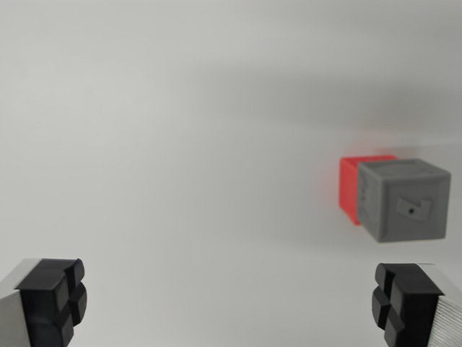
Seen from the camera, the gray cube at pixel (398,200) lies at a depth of 288 mm.
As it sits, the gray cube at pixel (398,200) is 104 mm tall.
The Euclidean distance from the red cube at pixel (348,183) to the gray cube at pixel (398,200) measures 77 mm.
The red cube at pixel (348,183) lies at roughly 362 mm from the camera.
